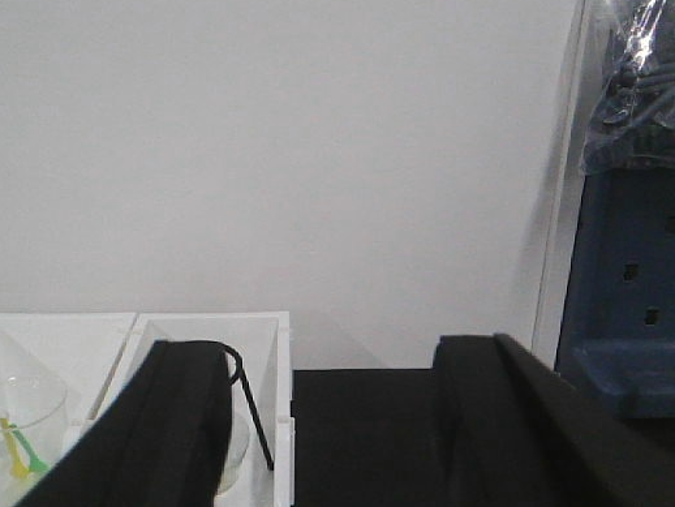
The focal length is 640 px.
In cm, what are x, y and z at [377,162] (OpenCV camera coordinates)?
(4.3, -9.8, 68.5)

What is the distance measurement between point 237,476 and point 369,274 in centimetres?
25.7

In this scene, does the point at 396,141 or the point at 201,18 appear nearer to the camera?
the point at 201,18

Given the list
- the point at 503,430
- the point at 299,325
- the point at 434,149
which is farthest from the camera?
the point at 299,325

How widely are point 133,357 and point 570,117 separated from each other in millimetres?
500

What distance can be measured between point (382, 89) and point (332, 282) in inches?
8.92

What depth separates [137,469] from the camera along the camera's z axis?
82mm

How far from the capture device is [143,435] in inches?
3.46

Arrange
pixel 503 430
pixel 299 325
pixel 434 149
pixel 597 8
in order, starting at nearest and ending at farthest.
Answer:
pixel 503 430 < pixel 597 8 < pixel 434 149 < pixel 299 325

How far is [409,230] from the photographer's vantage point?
71.9cm

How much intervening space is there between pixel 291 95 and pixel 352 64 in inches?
2.77

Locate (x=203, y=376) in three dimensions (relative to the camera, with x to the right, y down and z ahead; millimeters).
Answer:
(-21, 19, 102)

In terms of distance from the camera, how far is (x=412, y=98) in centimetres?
65.9

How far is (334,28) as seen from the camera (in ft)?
2.054

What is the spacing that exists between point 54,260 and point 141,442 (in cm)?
68.4

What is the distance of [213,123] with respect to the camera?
65.7cm

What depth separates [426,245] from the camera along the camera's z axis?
0.728 m

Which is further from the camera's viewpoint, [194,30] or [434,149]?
[434,149]

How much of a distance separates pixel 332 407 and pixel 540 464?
65.6 cm

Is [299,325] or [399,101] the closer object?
[399,101]

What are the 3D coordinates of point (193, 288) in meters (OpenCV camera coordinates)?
(-0.164, 0.041, 0.732)

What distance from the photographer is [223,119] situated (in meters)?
0.656

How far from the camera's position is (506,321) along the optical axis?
30.47 inches
